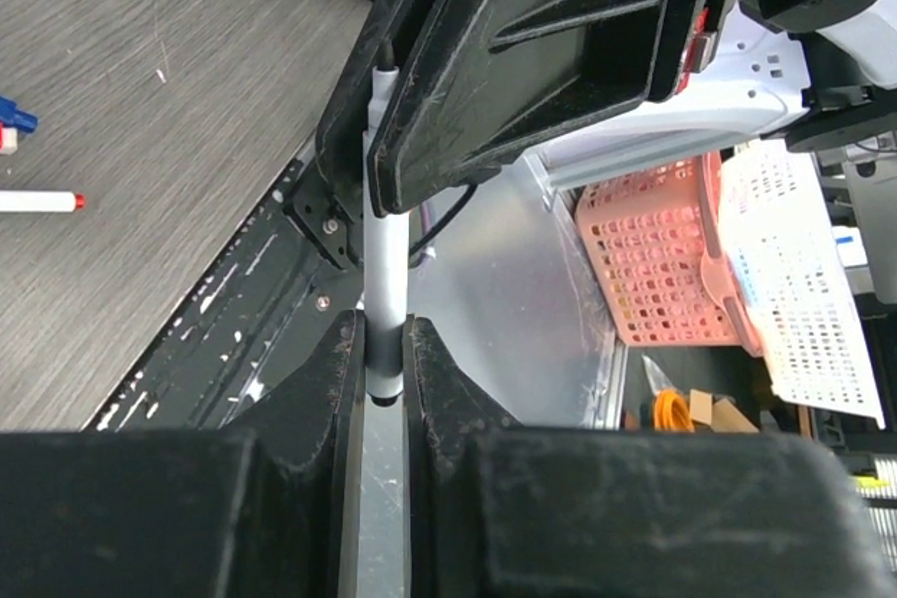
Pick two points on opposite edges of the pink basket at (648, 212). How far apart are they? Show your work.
Real size ≈ 16.3 cm
Edges: (600, 284), (725, 256)
Size in the image = sqrt((725 - 600)^2 + (284 - 256)^2) = 128 px
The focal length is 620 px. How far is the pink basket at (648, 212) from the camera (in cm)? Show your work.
Depth = focal length * real size / size in the image = 620 * 16.3 / 128 = 79.0 cm
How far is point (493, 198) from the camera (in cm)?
67.1
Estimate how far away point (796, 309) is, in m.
0.734
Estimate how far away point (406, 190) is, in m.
0.117
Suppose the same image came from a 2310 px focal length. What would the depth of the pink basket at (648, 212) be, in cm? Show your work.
Depth = focal length * real size / size in the image = 2310 * 16.3 / 128 = 294.2 cm
